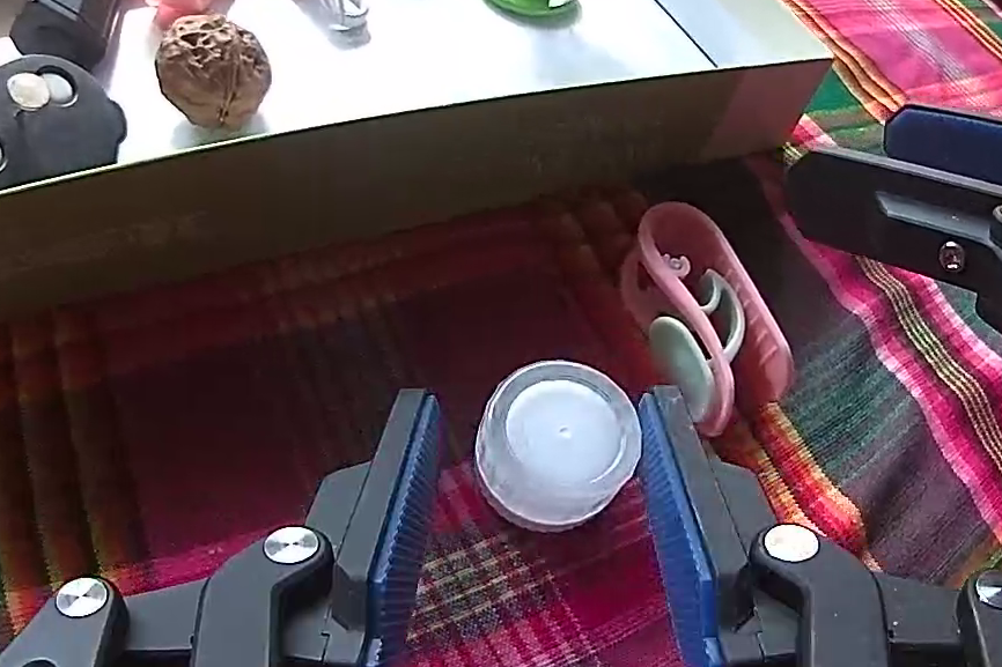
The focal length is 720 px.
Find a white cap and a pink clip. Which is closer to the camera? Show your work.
White cap: pixel (558, 435), depth ≈ 11.9 cm
Pink clip: pixel (680, 242), depth ≈ 15.2 cm
Depths: 11.9 < 15.2
Closer to the camera: white cap
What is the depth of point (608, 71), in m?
0.209
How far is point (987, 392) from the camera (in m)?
0.160
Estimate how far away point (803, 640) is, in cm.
6.1
